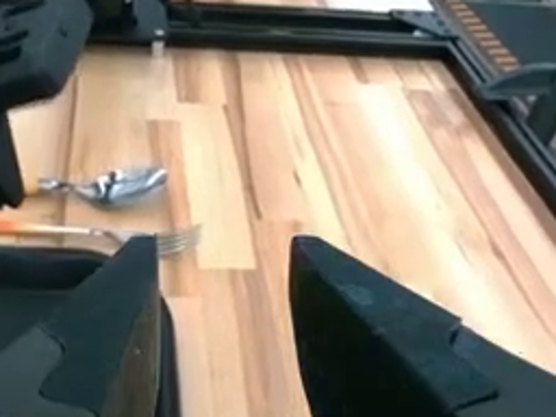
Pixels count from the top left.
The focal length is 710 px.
Depth to the spoon at x=107, y=187, please. About 51.3 centimeters
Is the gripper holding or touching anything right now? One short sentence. No, there's nothing between its open fingers.
Would you say the surface at x=405, y=20 or the surface at x=233, y=122 is farther from the camera? The surface at x=405, y=20
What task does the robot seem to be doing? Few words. Probably sorting or picking up cutlery.
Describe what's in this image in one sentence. Two dark gripper fingers are open above a light wood surface with a spoon, a fork and a black tray-like object on the left, and a black metal frame around the edge.
